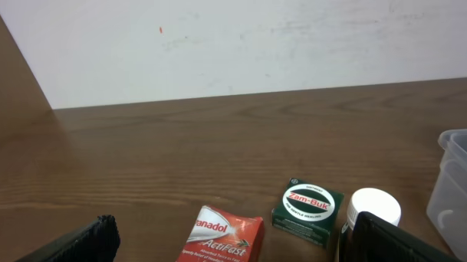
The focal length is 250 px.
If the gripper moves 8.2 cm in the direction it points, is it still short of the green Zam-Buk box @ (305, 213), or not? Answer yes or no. Yes.
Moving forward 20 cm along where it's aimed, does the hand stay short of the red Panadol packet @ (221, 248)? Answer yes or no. No.
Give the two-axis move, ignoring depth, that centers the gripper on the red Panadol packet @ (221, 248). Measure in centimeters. 0.5 to the left and 12.0 down
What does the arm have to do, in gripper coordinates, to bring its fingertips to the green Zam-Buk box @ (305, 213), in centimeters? 8.3 to the right, 11.6 down and 13.2 forward
